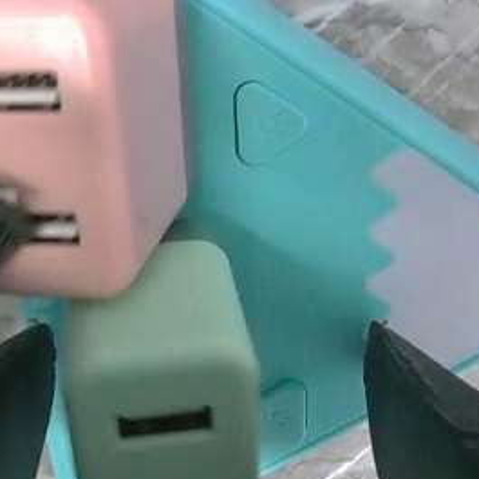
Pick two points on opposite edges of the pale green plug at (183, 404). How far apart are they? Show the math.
Actual size ≈ 2.5 cm
Endpoints: (69, 421), (257, 394)
Size in the image = sqrt((257 - 69)^2 + (421 - 394)^2) = 190 px
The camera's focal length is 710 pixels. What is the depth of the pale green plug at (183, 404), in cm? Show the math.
Distance from the camera = focal length * actual size / size in the image = 710 * 2.5 / 190 = 9.3 cm
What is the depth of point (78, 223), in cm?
9.3
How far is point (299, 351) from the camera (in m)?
0.150
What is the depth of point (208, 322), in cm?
9.9
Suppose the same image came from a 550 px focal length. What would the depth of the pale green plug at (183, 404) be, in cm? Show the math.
Distance from the camera = focal length * actual size / size in the image = 550 * 2.5 / 190 = 7.2 cm
